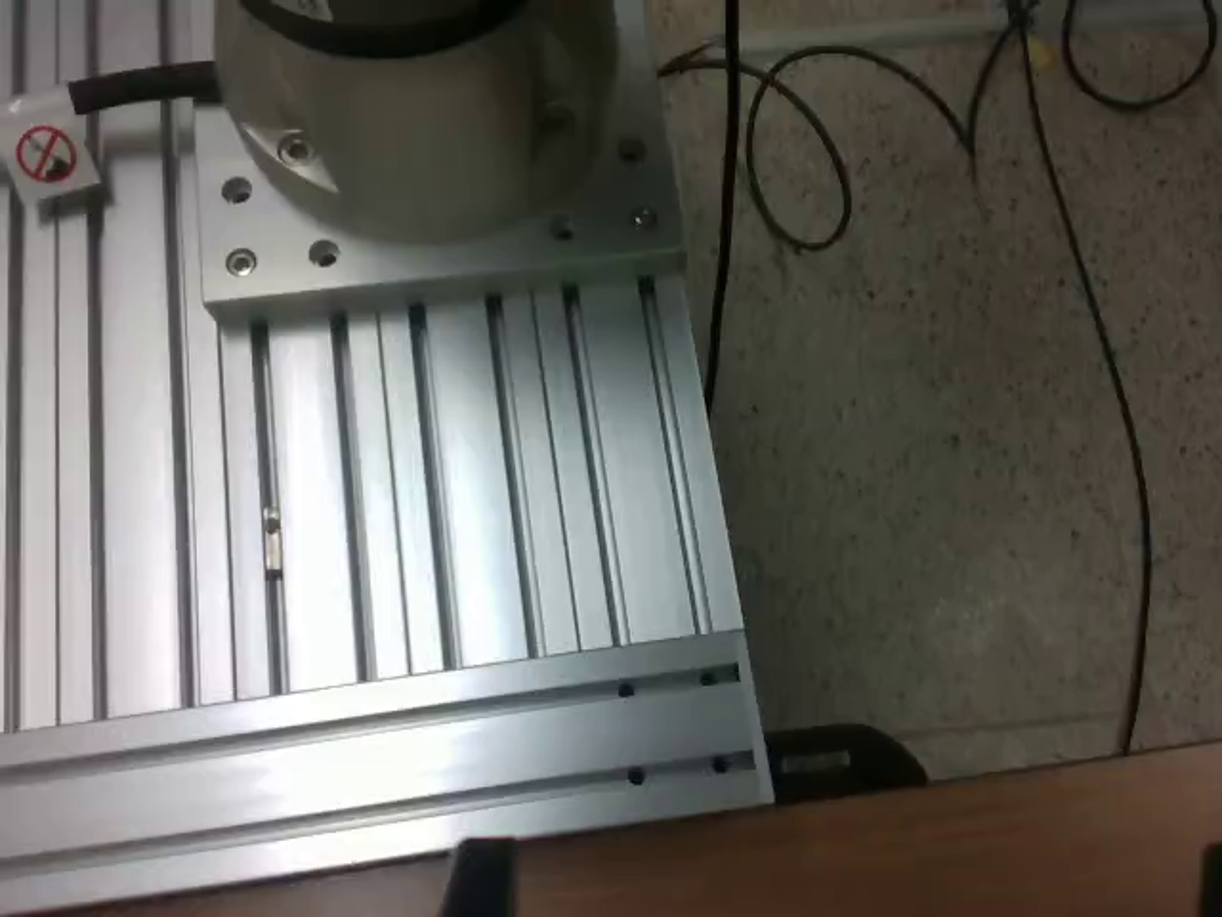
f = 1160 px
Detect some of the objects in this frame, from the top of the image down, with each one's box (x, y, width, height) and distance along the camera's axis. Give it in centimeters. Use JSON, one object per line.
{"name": "black plastic part", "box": [241, 0, 284, 59], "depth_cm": 35.1}
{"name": "black plastic part", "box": [67, 61, 153, 54], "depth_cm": 43.9}
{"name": "small metal slot nut", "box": [263, 506, 20, 73], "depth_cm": 42.4}
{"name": "black plastic part", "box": [766, 724, 162, 80], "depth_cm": 75.5}

